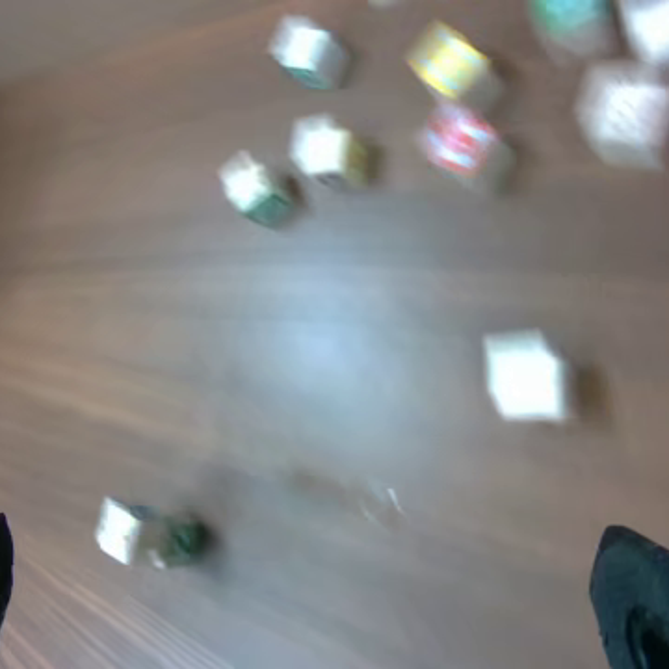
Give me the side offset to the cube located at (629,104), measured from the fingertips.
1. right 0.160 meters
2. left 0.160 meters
1. right 0.160 meters

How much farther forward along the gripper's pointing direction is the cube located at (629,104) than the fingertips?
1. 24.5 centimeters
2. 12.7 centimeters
1. 24.5 centimeters

